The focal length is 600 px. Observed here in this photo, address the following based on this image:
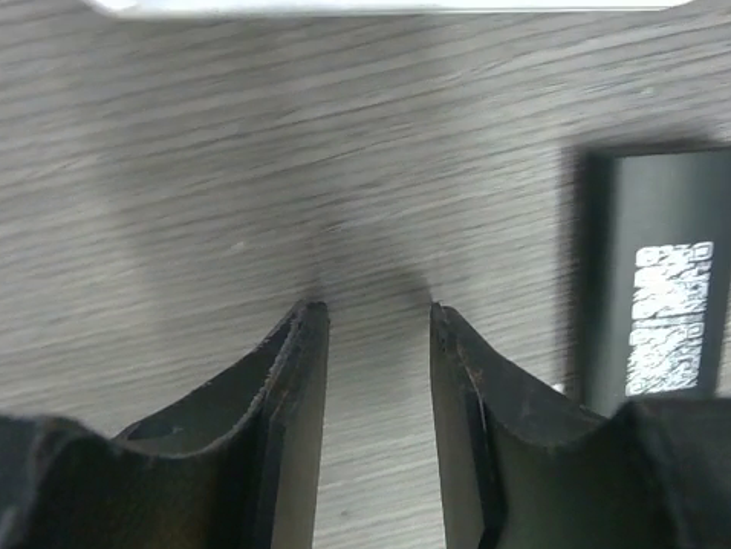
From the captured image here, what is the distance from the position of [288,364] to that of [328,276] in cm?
4.7

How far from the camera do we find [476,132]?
0.14 meters

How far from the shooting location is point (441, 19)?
0.13 metres

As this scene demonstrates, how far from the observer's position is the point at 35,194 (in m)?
0.14

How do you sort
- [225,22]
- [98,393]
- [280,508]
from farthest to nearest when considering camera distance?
1. [98,393]
2. [225,22]
3. [280,508]

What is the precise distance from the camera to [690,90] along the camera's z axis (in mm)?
142

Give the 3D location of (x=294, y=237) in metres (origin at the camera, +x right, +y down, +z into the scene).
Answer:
(-0.017, -0.009, 0.147)

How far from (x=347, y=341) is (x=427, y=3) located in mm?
84

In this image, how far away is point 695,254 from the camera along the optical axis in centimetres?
14.3

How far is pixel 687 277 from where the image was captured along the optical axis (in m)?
0.14

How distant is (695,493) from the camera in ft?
0.10

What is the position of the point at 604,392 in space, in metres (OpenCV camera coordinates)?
(0.063, 0.031, 0.156)

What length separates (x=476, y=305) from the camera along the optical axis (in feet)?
0.52

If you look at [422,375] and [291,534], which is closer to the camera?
[291,534]

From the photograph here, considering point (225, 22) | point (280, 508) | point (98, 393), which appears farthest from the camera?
point (98, 393)

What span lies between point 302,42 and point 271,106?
0.62 inches

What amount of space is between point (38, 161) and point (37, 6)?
3.3 centimetres

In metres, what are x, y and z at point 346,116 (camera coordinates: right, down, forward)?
(-0.004, -0.037, 0.138)

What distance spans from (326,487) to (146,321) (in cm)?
6.8

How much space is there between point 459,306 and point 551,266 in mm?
26

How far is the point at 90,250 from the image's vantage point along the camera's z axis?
0.473 feet

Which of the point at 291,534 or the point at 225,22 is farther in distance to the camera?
the point at 225,22

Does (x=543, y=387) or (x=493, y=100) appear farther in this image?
(x=493, y=100)
